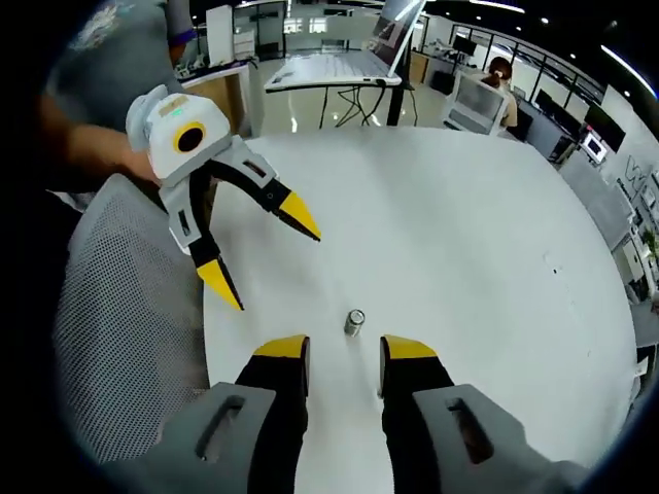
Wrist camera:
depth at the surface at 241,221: 11.9 inches
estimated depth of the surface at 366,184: 14.0 inches
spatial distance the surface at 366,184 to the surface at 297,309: 9.1 inches
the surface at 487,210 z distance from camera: 13.5 inches
